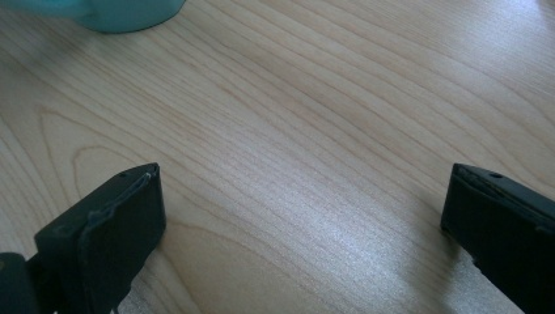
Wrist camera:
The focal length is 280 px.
> From where the camera stands, is point column 495, row 279 or point column 217, row 246 closer?
(A) point column 217, row 246
(B) point column 495, row 279
B
> Measure how far point column 495, row 279 and point column 231, row 88 are from each other.
(A) 10.9 centimetres
(B) 16.3 centimetres
(C) 7.4 centimetres
(D) 5.0 centimetres
A
> Checking: how far is point column 295, row 101 from my camera right now?
(A) 52.7 centimetres
(B) 11.9 centimetres
(C) 110.8 centimetres
(D) 25.1 centimetres
B
> What depth would a depth sensor at the camera report for point column 327, row 132?
(A) 5.2 centimetres
(B) 11.2 centimetres
B
> depth from camera for point column 231, row 88
(A) 20.2 centimetres
(B) 12.3 centimetres
B
